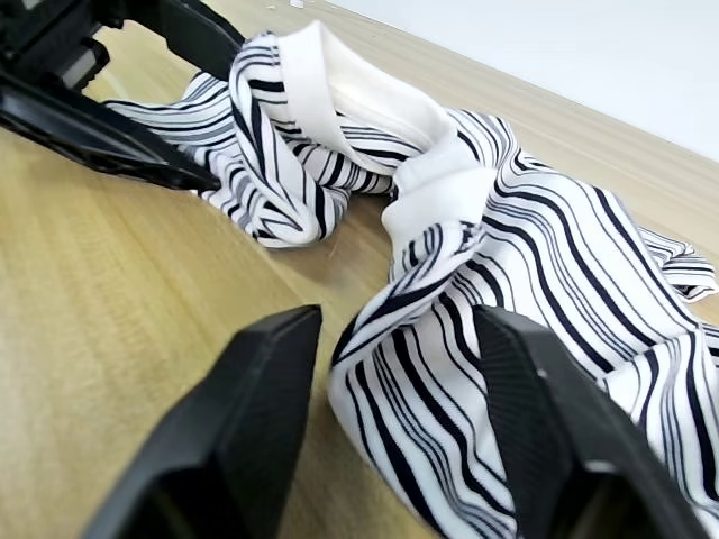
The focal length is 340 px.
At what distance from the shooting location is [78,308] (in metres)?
0.121

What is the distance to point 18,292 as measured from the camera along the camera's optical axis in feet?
0.397

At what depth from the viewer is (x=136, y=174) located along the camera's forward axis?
6.21 inches

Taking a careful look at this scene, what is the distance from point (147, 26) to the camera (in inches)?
6.58

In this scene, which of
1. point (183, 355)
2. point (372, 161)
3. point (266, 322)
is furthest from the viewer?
point (372, 161)

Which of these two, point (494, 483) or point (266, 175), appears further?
point (266, 175)

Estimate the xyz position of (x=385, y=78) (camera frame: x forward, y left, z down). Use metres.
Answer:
(0.153, -0.009, -0.094)

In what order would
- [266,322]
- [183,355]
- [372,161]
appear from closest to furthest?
[266,322], [183,355], [372,161]

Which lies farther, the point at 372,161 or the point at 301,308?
the point at 372,161

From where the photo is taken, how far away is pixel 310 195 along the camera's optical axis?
0.152 m

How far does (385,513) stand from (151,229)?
147mm

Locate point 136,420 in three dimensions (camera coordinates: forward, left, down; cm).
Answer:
(10.1, 6.8, 3.9)

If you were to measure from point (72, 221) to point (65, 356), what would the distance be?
0.070 meters

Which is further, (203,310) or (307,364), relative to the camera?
(203,310)

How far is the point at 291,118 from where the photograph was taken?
0.146 m

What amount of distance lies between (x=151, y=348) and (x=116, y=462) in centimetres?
3.6

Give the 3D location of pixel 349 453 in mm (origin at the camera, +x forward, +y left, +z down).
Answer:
(102, 5, 49)

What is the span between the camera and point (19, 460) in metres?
0.088

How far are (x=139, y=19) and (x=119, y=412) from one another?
18.5 cm

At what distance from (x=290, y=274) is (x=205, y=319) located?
40 mm

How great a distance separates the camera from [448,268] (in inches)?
4.06

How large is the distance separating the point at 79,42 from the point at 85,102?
0.139 feet

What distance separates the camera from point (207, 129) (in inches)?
7.60
